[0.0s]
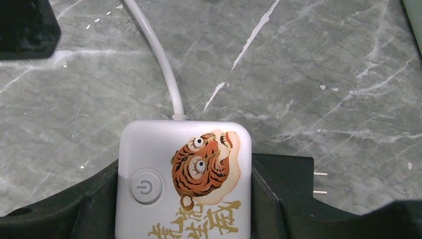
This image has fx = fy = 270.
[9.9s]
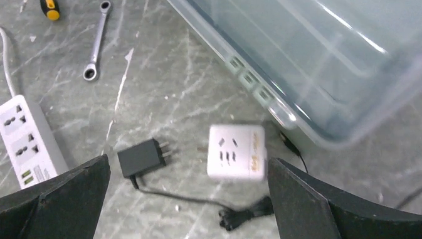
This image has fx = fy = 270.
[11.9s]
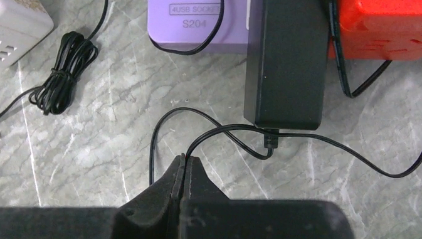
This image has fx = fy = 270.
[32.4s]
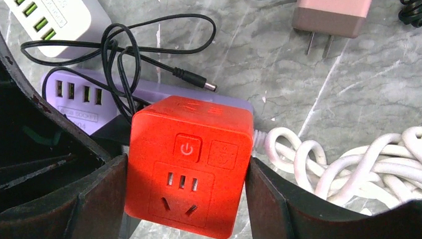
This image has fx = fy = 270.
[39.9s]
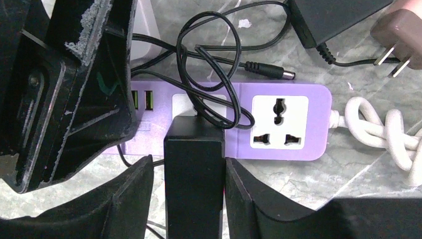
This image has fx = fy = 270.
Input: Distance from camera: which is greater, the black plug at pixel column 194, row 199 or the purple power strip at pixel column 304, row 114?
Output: the purple power strip
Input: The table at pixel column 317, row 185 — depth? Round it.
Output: 21 centimeters
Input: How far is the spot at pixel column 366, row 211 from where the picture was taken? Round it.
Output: 3 centimeters
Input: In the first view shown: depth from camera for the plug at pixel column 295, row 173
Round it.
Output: 18 centimeters
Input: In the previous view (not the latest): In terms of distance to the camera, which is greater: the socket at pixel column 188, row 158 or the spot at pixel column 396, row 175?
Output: the spot at pixel column 396, row 175
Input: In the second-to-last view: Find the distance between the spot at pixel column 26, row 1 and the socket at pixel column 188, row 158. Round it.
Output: 17 centimeters
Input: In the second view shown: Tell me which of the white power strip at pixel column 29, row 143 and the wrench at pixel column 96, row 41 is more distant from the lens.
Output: the wrench
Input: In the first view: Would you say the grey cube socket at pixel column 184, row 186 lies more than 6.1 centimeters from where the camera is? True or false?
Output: true
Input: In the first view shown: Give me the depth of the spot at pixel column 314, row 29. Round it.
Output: 23 centimeters
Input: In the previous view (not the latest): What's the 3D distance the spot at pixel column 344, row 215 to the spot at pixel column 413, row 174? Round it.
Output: 14 centimeters
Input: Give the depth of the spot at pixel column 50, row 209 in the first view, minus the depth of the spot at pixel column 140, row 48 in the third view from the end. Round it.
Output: -13 centimeters
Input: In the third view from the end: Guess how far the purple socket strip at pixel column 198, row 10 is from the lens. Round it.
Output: 16 centimeters
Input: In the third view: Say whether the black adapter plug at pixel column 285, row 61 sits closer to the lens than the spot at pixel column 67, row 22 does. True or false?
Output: true
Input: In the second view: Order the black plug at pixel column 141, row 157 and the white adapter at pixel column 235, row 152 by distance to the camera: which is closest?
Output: the white adapter
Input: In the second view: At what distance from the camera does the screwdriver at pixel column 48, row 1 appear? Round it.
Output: 42 centimeters
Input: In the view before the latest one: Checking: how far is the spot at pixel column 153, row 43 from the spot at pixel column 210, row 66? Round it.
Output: 5 centimeters
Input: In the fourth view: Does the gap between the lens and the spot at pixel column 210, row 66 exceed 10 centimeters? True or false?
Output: true
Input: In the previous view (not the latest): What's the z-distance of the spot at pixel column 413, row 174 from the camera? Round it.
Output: 17 centimeters
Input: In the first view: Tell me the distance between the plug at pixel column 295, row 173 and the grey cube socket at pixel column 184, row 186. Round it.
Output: 10 centimeters
